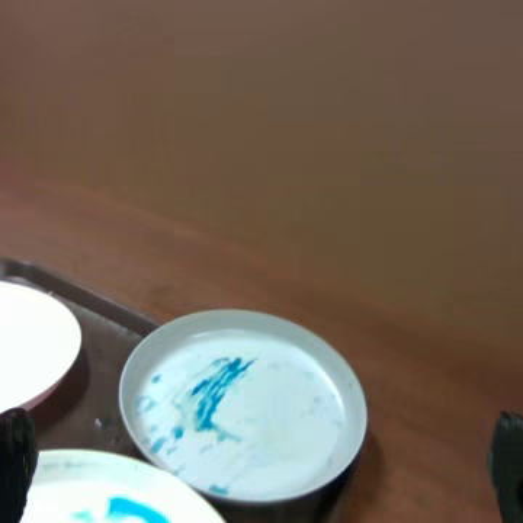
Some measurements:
<question>Along the approach direction, how far is the tray at (x=79, y=422) past the fingertips in mm?</question>
<answer>I'd say 179 mm.</answer>
<question>To grab the tray at (x=79, y=422), do I steer left or right?</question>
<answer>The answer is left.</answer>
